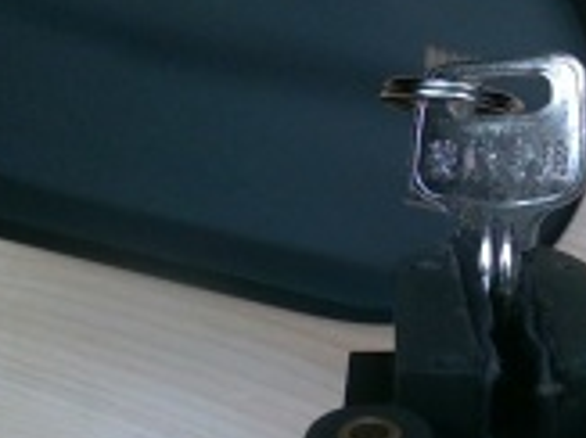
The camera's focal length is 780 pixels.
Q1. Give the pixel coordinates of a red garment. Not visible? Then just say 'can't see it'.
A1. can't see it

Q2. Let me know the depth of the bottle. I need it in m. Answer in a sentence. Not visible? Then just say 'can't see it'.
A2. can't see it

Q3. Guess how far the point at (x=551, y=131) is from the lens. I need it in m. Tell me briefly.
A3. Around 0.096 m.

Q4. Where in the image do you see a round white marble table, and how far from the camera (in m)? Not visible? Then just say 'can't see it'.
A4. can't see it

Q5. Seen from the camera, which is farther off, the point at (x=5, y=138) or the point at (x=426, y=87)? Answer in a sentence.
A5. The farther one is the point at (x=5, y=138).

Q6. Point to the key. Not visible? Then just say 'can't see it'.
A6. (x=497, y=163)

